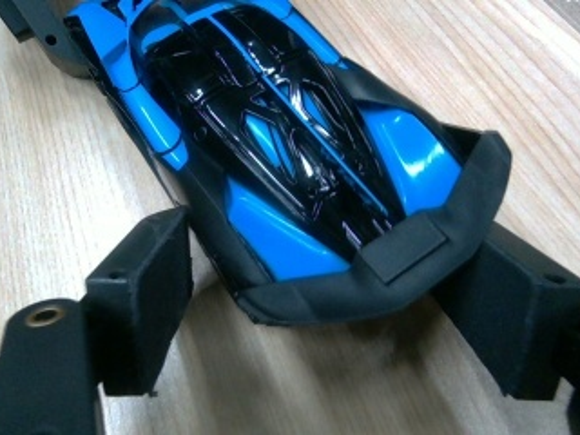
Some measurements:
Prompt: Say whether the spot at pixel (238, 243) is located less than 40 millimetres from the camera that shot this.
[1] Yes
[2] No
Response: 2

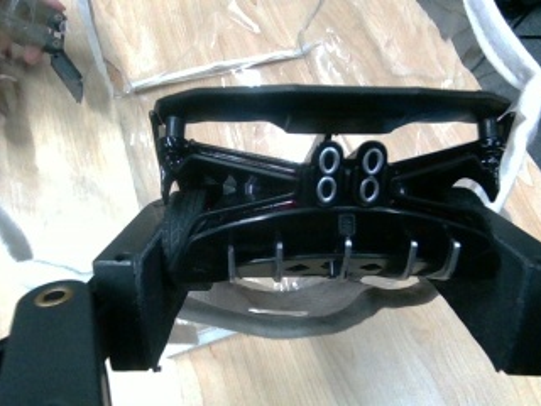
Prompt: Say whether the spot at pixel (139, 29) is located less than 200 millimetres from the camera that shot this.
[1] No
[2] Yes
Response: 1

